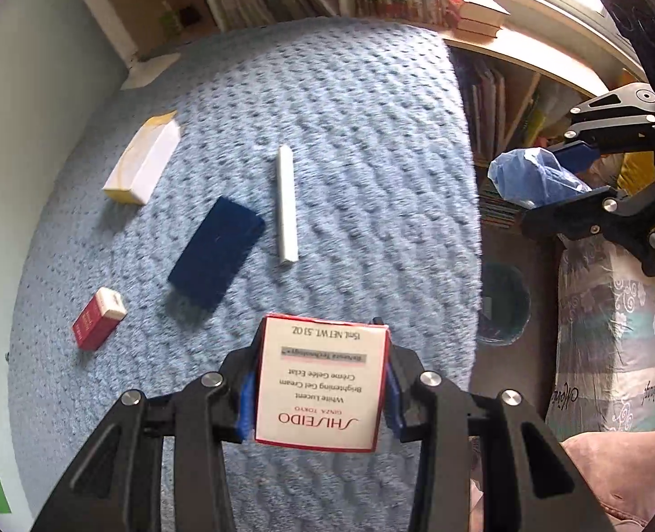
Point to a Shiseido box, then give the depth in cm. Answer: (x=320, y=382), 7.8 centimetres
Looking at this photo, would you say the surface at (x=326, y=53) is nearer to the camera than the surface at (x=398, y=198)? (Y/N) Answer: N
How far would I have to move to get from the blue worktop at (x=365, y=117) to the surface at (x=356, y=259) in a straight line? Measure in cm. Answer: about 16.0 centimetres
